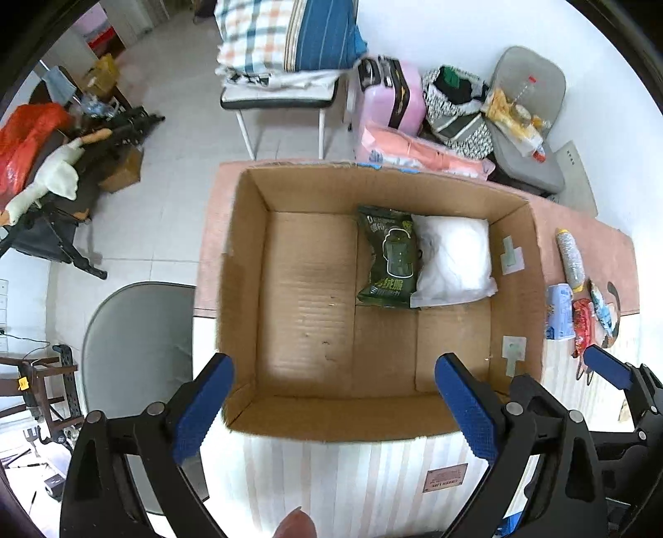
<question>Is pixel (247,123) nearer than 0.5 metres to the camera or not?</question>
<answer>no</answer>
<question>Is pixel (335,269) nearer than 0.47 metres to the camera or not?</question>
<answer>yes</answer>
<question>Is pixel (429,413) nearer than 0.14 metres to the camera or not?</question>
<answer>no</answer>
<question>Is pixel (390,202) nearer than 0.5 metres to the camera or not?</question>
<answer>yes</answer>
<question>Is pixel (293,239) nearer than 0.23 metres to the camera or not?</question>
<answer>no</answer>
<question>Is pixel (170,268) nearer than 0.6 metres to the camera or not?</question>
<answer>no</answer>
